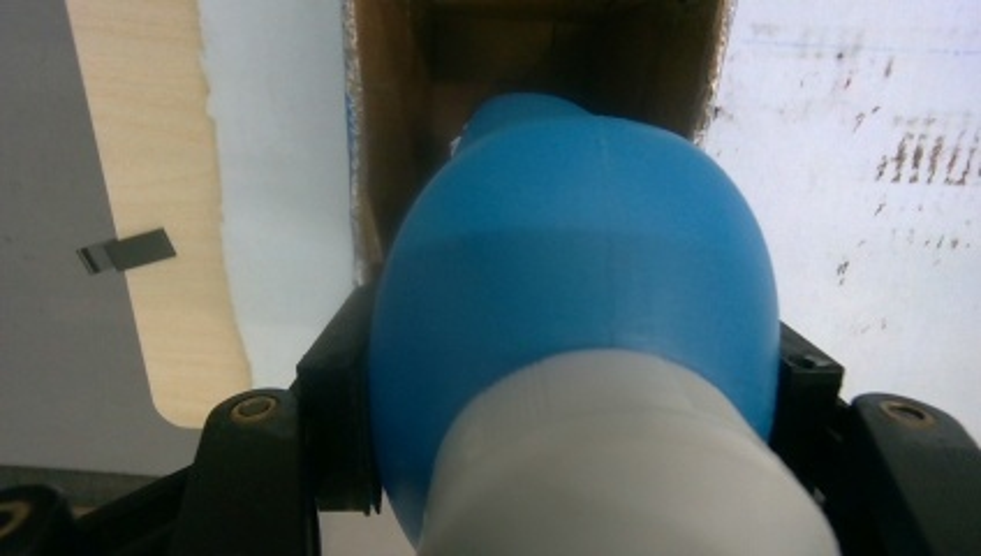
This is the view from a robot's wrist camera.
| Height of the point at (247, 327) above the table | 0.000 m |
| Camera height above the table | 0.319 m |
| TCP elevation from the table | 0.216 m |
